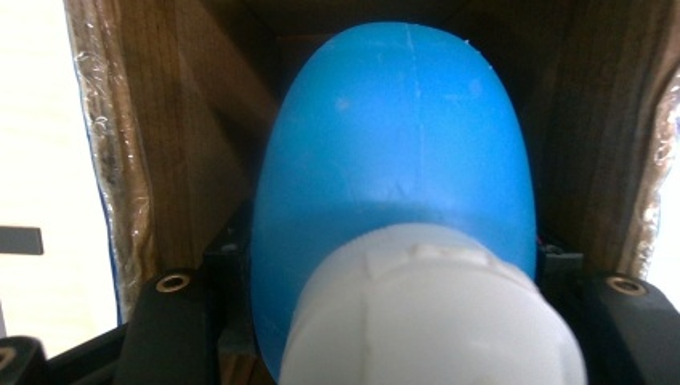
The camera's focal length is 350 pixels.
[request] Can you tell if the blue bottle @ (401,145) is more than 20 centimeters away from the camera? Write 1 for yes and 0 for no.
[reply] 0
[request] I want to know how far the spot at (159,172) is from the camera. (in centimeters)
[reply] 7.5 centimeters
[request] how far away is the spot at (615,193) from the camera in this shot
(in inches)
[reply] 2.8 inches
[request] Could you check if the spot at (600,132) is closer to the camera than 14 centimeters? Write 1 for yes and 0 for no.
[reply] 1
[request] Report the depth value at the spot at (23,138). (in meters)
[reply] 0.239 meters
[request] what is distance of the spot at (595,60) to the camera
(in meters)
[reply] 0.074 meters
